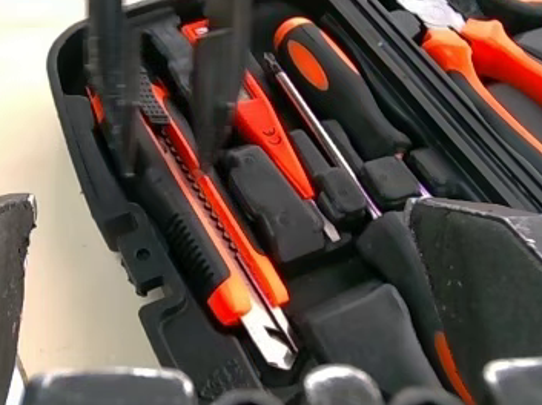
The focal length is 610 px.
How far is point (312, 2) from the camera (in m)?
0.289
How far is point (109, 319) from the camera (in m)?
0.223
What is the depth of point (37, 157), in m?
0.262
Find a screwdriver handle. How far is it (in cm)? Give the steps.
Location: (333, 88)
Edge pixels: (314, 109), (360, 75)
Apparent size = √((360 - 314)² + (109 - 75)²) = 57 px
Physical size ≈ 2.3 cm
Distance = focal length · physical size / apparent size = 610 · 2.3 / 57 = 24.6 cm
